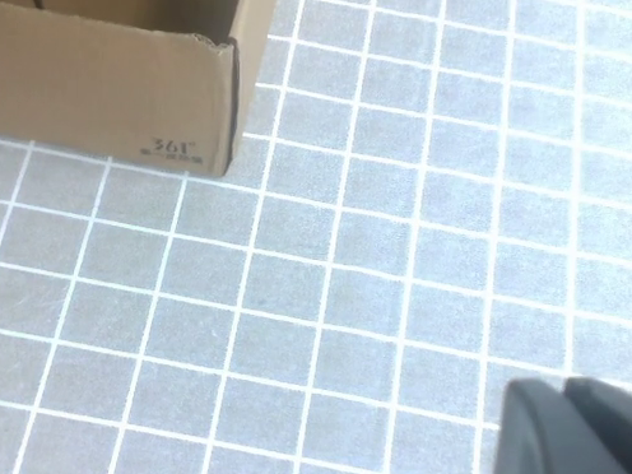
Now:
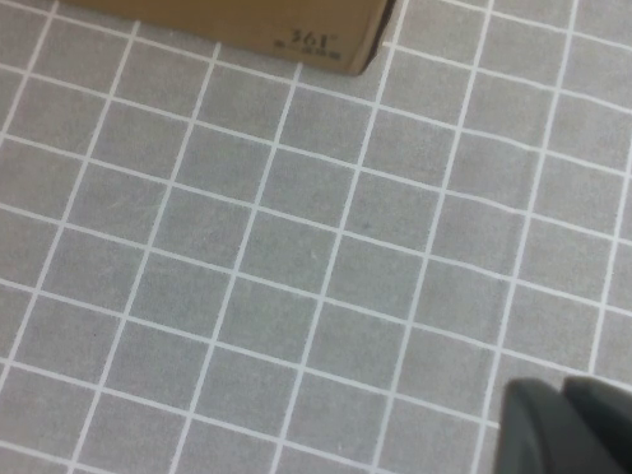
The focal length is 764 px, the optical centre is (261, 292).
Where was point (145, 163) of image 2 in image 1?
[49, 261]
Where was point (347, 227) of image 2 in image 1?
[244, 305]
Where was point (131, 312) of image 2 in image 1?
[41, 404]
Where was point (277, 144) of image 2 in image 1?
[173, 234]
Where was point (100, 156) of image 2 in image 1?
[4, 258]
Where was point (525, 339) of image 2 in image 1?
[417, 394]
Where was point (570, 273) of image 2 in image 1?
[451, 329]
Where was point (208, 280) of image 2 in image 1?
[115, 366]
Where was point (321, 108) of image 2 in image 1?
[212, 199]
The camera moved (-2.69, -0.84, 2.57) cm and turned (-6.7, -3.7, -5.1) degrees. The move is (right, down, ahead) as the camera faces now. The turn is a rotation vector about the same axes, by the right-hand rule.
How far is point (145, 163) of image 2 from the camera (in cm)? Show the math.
In image 1: (49, 261)
Lens distortion: small
Without the rotation = (49, 261) rotated by (6.7, 3.7, 5.1) degrees = (106, 155)
Shift in x = 106 − 145 = -39 px
Pixels from centre = 106 − 261 = -155 px
Depth = (focal length × move right − pixels from centre × move ahead) ÷ shift = (764 × (-2.69) − (-155) × 2.57) ÷ (-39) = (-2055.16 − (-398.35)) ÷ (-39) = -1656.81 ÷ (-39) = 42.5 cm
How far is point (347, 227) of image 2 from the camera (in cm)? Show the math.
In image 1: (244, 305)
Lens distortion: small
Without the rotation = (244, 305) rotated by (6.7, 3.7, 5.1) degrees = (296, 216)
Shift in x = 296 − 347 = -51 px
Pixels from centre = 296 − 261 = 35 px
Depth = (focal length × move right − pixels from centre × move ahead) ÷ shift = (764 × (-2.69) − 35 × 2.57) ÷ (-51) = (-2055.16 − 89.95) ÷ (-51) = -2145.11 ÷ (-51) = 42.1 cm
